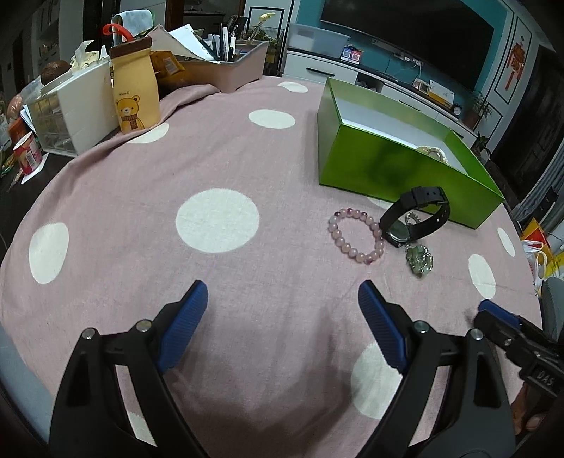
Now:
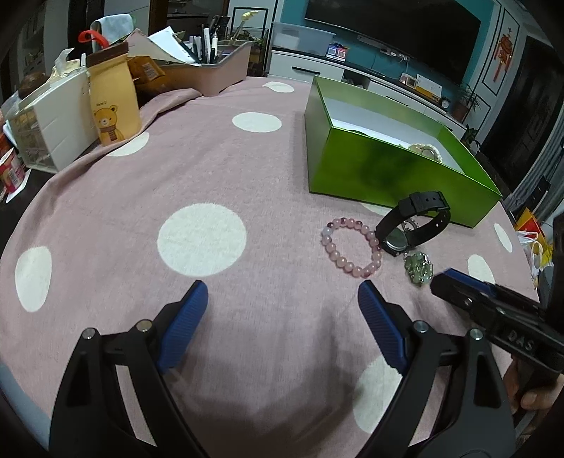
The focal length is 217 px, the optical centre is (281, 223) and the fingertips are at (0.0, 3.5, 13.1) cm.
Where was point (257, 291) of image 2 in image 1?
[266, 269]
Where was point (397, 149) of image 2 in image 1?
[404, 148]
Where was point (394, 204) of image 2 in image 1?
[397, 198]
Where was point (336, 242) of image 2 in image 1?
[342, 230]
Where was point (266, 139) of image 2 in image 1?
[280, 135]
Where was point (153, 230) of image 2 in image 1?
[171, 210]
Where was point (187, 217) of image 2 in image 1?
[204, 200]
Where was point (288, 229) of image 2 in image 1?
[298, 215]
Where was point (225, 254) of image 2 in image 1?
[238, 234]
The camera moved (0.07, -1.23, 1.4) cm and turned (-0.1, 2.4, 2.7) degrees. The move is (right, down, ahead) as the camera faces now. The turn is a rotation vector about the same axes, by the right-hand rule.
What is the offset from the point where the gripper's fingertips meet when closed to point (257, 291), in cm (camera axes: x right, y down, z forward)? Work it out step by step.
Same point in image 1: (266, 269)
Lens distortion: too large to triangulate
Depth ≈ 14.3 cm
Right of the camera ≈ -1.6 cm
Down from the camera ≈ 4.7 cm
From the fingertips = (right, down, depth) - fingertips = (-1.6, 4.7, 14.3) - (0.0, 3.5, 13.1) = (-1.6, 1.2, 1.2) cm
Would closing now pinch that exact spot? maybe
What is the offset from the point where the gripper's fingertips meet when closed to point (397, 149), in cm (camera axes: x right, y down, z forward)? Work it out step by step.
Same point in image 1: (404, 148)
Lens distortion: too large to triangulate
Depth ≈ 16.2 cm
Right of the camera ≈ 10.1 cm
Down from the camera ≈ -6.5 cm
From the fingertips = (right, down, depth) - fingertips = (10.1, -6.5, 16.2) - (0.0, 3.5, 13.1) = (10.1, -10.0, 3.1) cm
Would closing now pinch that exact spot? no
